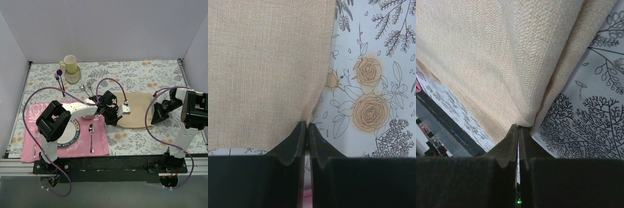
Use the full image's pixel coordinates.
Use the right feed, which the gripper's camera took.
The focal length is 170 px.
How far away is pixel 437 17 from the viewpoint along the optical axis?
13.6 cm

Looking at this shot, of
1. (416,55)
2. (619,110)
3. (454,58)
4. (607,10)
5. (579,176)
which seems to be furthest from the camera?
(416,55)

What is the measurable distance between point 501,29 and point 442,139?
71.5cm

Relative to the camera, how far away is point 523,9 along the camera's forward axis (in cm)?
7.4

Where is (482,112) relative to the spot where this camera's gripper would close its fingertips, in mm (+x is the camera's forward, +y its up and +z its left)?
(39, 11, 41)

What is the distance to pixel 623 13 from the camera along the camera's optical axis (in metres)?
0.060

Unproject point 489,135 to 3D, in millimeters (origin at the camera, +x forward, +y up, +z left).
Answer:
(200, -37, 36)

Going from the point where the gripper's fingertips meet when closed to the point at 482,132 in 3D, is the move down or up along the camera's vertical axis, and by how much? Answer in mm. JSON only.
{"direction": "down", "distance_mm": 23}

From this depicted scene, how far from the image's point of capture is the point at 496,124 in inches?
7.03

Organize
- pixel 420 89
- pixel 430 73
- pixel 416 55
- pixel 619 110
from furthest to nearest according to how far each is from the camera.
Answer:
1. pixel 420 89
2. pixel 430 73
3. pixel 416 55
4. pixel 619 110

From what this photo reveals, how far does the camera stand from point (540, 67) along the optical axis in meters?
0.088

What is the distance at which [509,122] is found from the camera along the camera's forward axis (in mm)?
154

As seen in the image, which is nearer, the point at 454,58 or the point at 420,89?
the point at 454,58

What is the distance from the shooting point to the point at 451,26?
0.132 metres

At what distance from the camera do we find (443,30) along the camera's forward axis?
14.2 centimetres

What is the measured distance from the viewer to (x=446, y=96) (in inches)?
10.84

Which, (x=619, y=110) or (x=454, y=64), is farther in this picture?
(x=454, y=64)

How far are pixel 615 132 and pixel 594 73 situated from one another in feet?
0.119

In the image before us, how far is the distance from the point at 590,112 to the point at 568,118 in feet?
0.060

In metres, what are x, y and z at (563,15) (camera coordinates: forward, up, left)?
(0.068, 0.036, -0.017)

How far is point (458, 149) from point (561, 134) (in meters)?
0.490

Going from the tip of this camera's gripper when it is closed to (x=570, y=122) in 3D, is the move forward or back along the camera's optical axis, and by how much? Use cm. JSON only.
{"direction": "back", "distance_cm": 3.6}

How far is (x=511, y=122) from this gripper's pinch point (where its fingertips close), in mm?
8

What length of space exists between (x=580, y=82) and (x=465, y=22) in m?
0.087

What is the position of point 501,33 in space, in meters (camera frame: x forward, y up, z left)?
(0.102, 0.042, 0.011)

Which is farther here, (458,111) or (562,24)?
(458,111)

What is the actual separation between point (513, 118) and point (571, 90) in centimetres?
6.1
